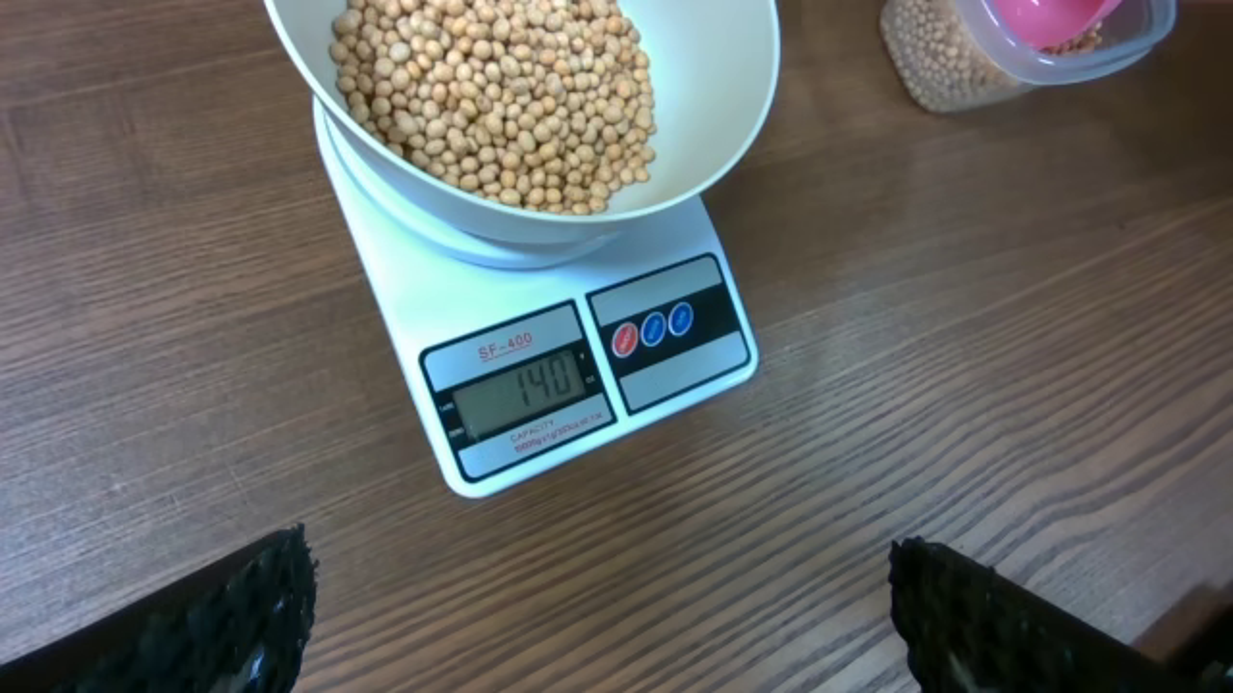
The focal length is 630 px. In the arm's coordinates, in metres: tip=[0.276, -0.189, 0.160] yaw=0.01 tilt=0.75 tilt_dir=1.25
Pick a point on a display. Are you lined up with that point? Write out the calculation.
Display: at (521, 393)
Where the gripper would land if lowered straight down: (491, 525)
Gap right in the image ≈ 0.008 m
Gap up in the image ≈ 0.053 m
Image right, in the arm's axes = (cos(yaw), sin(yaw)) = (cos(0.01), sin(0.01)) = (1.000, 0.010)
Image up, in the arm's axes = (-sin(yaw), cos(yaw)) = (-0.010, 1.000)
Move = gap right × image right + gap up × image up = 0.008 × (1.000, 0.010) + 0.053 × (-0.010, 1.000) = (0.007, 0.053) m
New position = tip + move = (0.276, -0.189) + (0.007, 0.053) = (0.283, -0.136) m
Length of the move = √(0.007² + 0.053²) = 0.053 m
Lined up (within 0.02 m)? 0.053 ≥ 0.02, so no
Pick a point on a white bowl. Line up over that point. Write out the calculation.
White bowl: at (708, 37)
Where the gripper would land if lowered straight down: (491, 525)
Gap right in the image ≈ 0.067 m
Gap up in the image ≈ 0.192 m
Image right, in the arm's axes = (cos(yaw), sin(yaw)) = (cos(0.01), sin(0.01)) = (1.000, 0.010)
Image up, in the arm's axes = (-sin(yaw), cos(yaw)) = (-0.010, 1.000)
Move = gap right × image right + gap up × image up = 0.067 × (1.000, 0.010) + 0.192 × (-0.010, 1.000) = (0.065, 0.193) m
New position = tip + move = (0.276, -0.189) + (0.065, 0.193) = (0.341, 0.004) m
Length of the move = √(0.065² + 0.193²) = 0.204 m
Lined up before the move (within 0.02 m)? 0.204 ≥ 0.02, so no
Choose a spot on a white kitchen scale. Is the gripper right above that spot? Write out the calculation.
White kitchen scale: at (563, 343)
Where the gripper would land if lowered straight down: (491, 525)
Gap right in the image ≈ 0.024 m
Gap up in the image ≈ 0.075 m
Image right, in the arm's axes = (cos(yaw), sin(yaw)) = (cos(0.01), sin(0.01)) = (1.000, 0.010)
Image up, in the arm's axes = (-sin(yaw), cos(yaw)) = (-0.010, 1.000)
Move = gap right × image right + gap up × image up = 0.024 × (1.000, 0.010) + 0.075 × (-0.010, 1.000) = (0.023, 0.075) m
New position = tip + move = (0.276, -0.189) + (0.023, 0.075) = (0.299, -0.114) m
Length of the move = √(0.023² + 0.075²) = 0.078 m
Lined up (within 0.02 m)? 0.078 ≥ 0.02, so no
